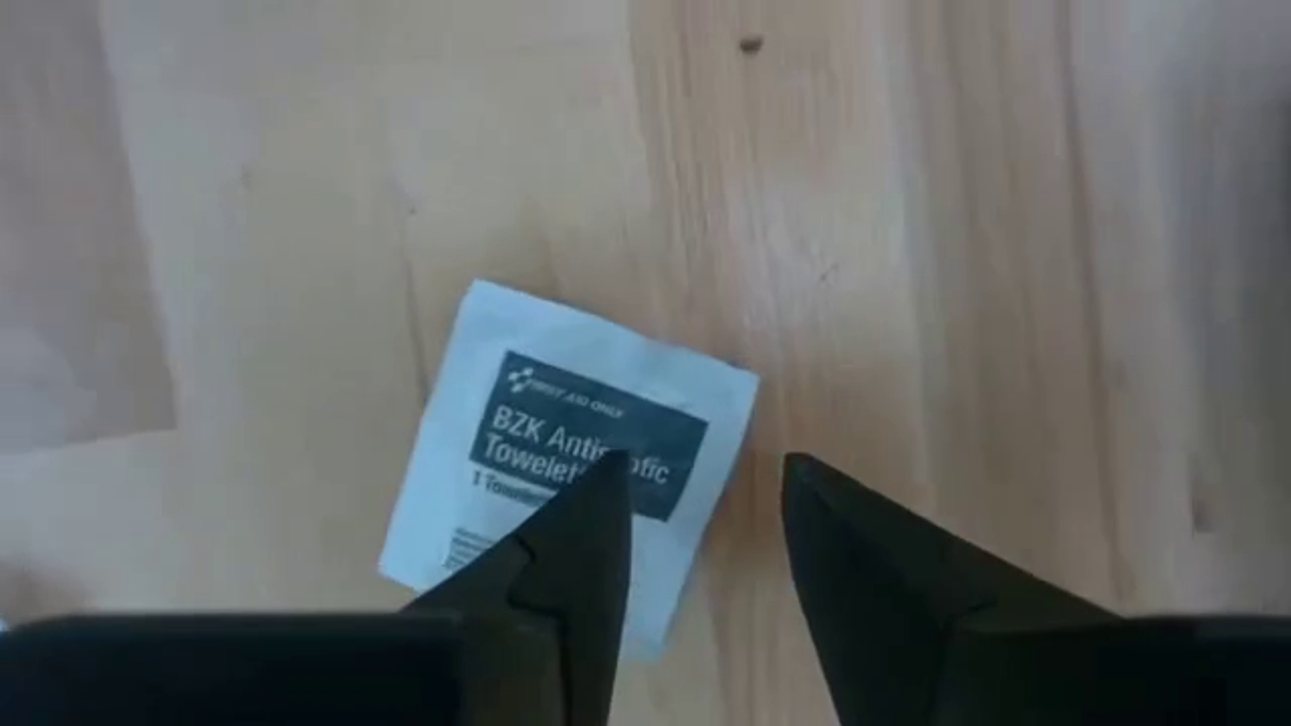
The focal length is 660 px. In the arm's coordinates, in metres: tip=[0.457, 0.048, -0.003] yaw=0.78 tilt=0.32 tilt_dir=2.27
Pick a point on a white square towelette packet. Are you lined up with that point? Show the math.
White square towelette packet: at (575, 436)
Where the gripper would land: (705, 466)
Error right in the picture ≈ -0.023 m
Error up in the picture ≈ 0.006 m
Picture right, in the arm's axes = (cos(yaw), sin(yaw)) = (cos(0.78), sin(0.78)) = (0.711, 0.703)
Picture up, in the arm's axes = (-sin(yaw), cos(yaw)) = (-0.703, 0.711)
Move = error right * picture right + error up * picture up = -0.023 * (0.711, 0.703) + 0.006 * (-0.703, 0.711) = (-0.021, -0.012) m
Goal = tip + move = (0.457, 0.048) + (-0.021, -0.012) = (0.436, 0.036) m
Length of the move = sqrt((-0.021)^2 + (-0.012)^2) = 0.024 m
Lined up (within 0.02 m)? 0.024 >= 0.02, so no
